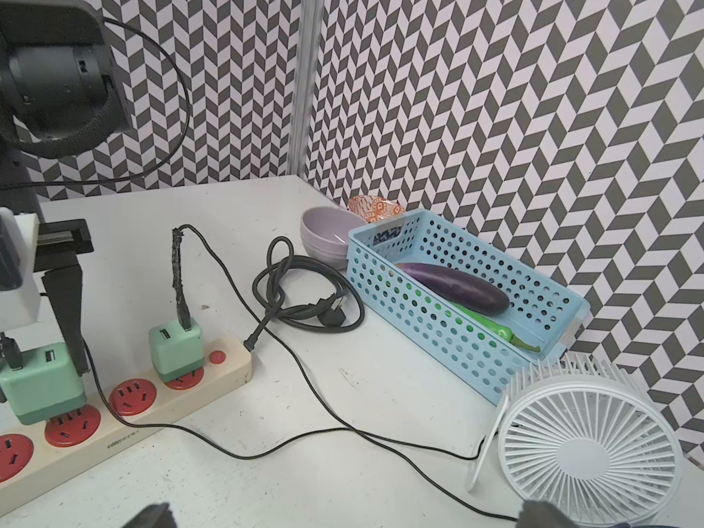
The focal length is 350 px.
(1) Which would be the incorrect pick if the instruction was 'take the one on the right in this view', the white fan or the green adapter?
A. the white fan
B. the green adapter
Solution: B
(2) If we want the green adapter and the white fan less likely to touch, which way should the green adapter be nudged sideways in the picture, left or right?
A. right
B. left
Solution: B
